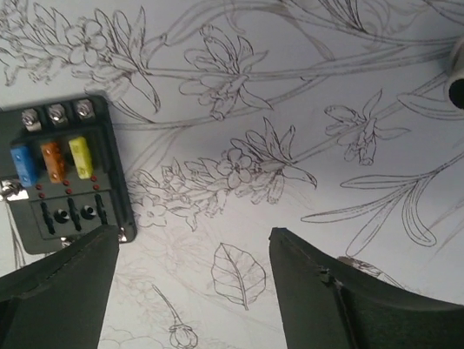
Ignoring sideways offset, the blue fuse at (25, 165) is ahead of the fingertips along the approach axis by 0.034 m.
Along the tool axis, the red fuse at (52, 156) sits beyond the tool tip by 0.037 m.
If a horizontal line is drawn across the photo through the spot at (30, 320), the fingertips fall above it.
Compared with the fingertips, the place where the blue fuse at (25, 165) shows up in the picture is higher.
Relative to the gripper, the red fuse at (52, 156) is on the left.
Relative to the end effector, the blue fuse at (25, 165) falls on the left.
